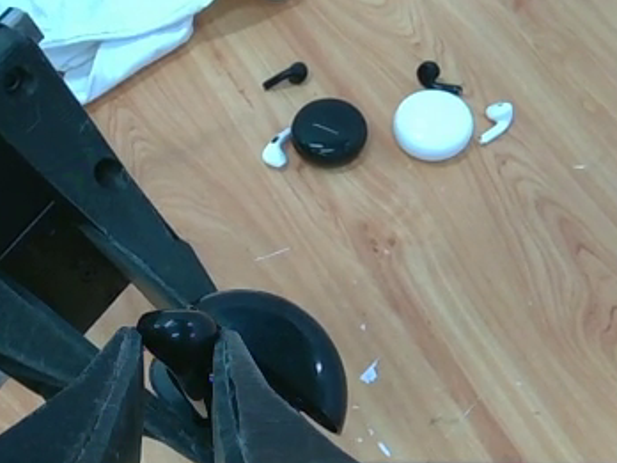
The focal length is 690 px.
> Camera-to-spot at pixel (596, 226) range?
around 44.1 centimetres
> Report the depth value at the spot at pixel (300, 116).
around 45.8 centimetres
> I'm wondering how far the spot at pixel (546, 389) is from the spot at pixel (490, 336).
around 4.0 centimetres
